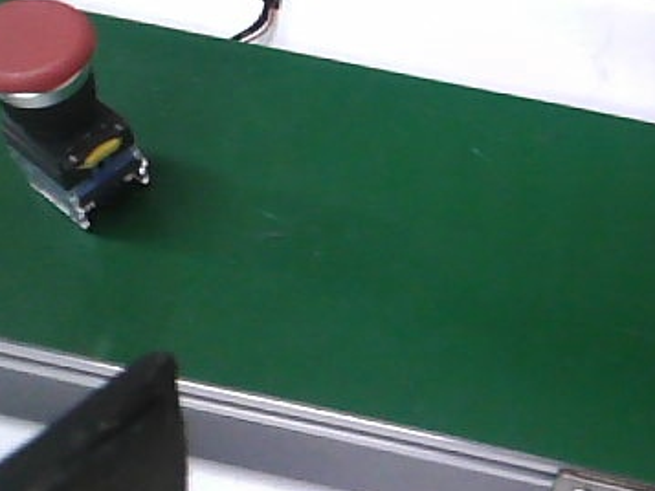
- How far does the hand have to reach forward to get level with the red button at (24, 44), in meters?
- 0.162 m
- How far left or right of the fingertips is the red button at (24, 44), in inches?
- left 5.2 in
